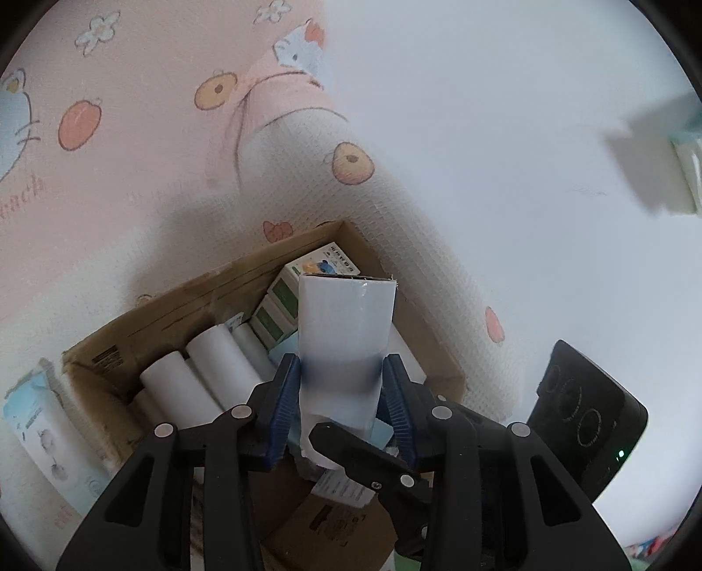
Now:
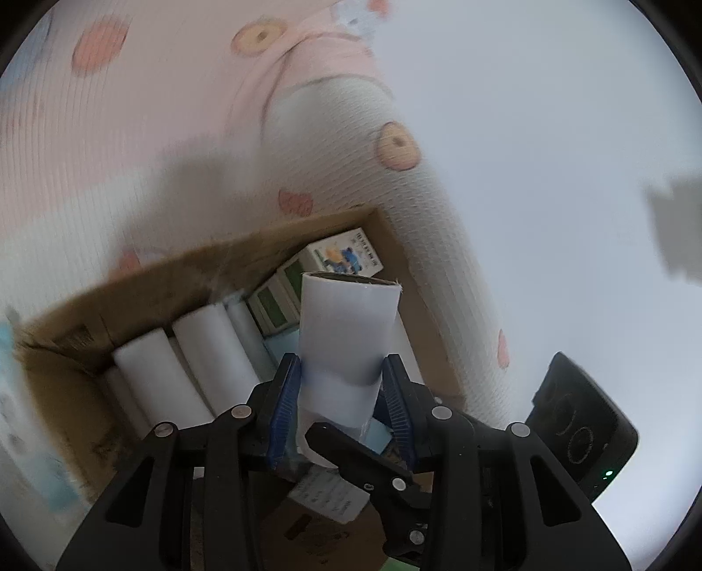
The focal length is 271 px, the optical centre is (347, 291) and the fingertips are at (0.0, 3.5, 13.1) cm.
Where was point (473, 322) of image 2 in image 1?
[454, 304]
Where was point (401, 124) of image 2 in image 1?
[352, 143]
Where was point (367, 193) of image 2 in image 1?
[333, 210]
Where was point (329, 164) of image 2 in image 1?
[298, 192]
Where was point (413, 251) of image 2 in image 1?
[382, 251]
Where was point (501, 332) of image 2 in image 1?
[488, 309]
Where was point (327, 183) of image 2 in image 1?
[300, 209]
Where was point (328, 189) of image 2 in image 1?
[302, 214]
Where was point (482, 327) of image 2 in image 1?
[466, 307]
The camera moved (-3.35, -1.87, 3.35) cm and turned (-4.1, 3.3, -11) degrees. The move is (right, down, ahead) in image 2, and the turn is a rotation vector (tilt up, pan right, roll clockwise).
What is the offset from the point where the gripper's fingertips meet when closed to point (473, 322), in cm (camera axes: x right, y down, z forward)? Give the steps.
In image 1: (454, 304)
Lens distortion: too large to triangulate
Depth by eye ≈ 27.2 cm
Right of the camera ≈ 13.8 cm
Down from the camera ≈ 3.4 cm
From the fingertips = (right, down, depth) − fingertips = (13.8, 3.4, 27.2) − (0.0, 3.5, 13.1) = (13.8, -0.1, 14.1) cm
Between the fingers? no
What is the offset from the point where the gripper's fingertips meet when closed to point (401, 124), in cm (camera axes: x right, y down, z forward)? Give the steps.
In image 1: (352, 143)
Lens distortion: too large to triangulate
Depth by eye ≈ 25.5 cm
Right of the camera ≈ 6.0 cm
Down from the camera ≈ -18.5 cm
From the fingertips = (right, down, depth) − fingertips = (6.0, -18.5, 25.5) − (0.0, 3.5, 13.1) = (6.0, -22.0, 12.4) cm
Between the fingers? no
